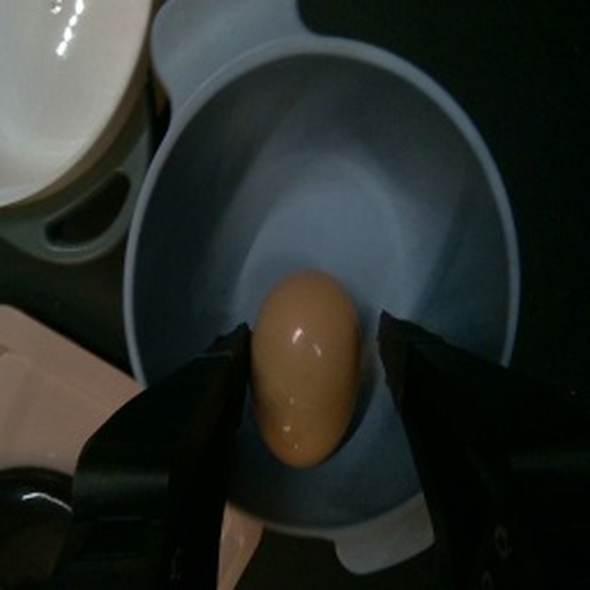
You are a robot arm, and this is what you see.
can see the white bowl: Y
